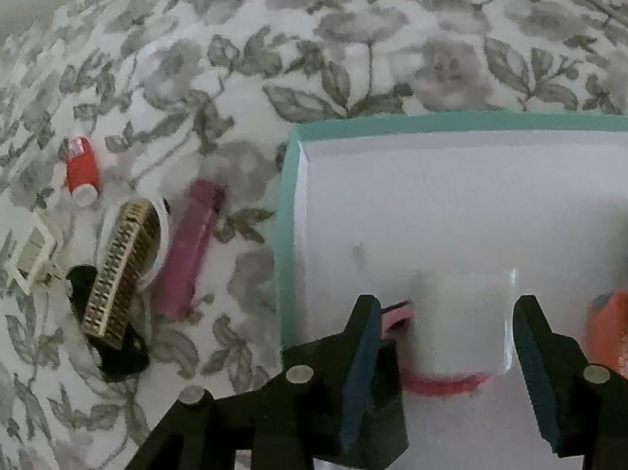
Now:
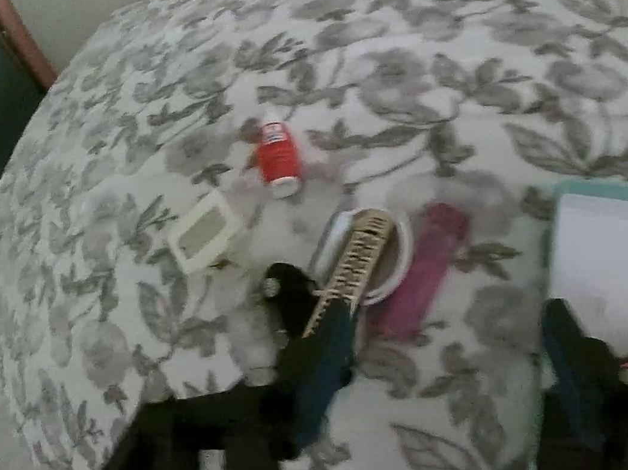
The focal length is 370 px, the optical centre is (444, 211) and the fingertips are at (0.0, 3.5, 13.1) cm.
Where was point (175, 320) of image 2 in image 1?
[32, 342]
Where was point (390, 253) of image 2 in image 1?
[156, 237]
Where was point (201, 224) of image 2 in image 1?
[29, 246]
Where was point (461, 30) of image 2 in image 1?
[241, 7]
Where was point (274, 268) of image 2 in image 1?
[74, 271]
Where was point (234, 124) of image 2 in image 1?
[54, 147]
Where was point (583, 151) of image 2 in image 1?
[342, 96]
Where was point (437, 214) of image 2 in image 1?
[195, 191]
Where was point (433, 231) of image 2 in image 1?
[192, 208]
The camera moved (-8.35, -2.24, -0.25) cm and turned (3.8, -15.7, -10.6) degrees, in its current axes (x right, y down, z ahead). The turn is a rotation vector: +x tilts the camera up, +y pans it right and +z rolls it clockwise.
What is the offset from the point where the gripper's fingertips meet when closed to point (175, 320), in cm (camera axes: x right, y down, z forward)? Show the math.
Same point in image 1: (32, 342)
Lens distortion: too large to triangulate
Depth ≈ 19.4 cm
Right of the camera ≈ -18.2 cm
Down from the camera ≈ 7.4 cm
Offset = (right, down, depth) − fingertips = (-18.2, 7.4, 19.4) − (0.0, 3.5, 13.1) = (-18.2, 3.9, 6.3) cm
Between the fingers? no
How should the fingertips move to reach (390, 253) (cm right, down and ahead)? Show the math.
Same point in image 1: (156, 237)
Lens distortion: too large to triangulate
Depth ≈ 19.5 cm
Right of the camera = (x − centre x) × depth / focal length = (390 − 444) × 19.5 / 370 = -2.8 cm
Down from the camera = (y − centre y) × depth / focal length = (253 − 211) × 19.5 / 370 = 2.2 cm
Offset = (right, down, depth) − fingertips = (-2.8, 2.2, 19.5) − (0.0, 3.5, 13.1) = (-2.8, -1.3, 6.4) cm
Between the fingers? no
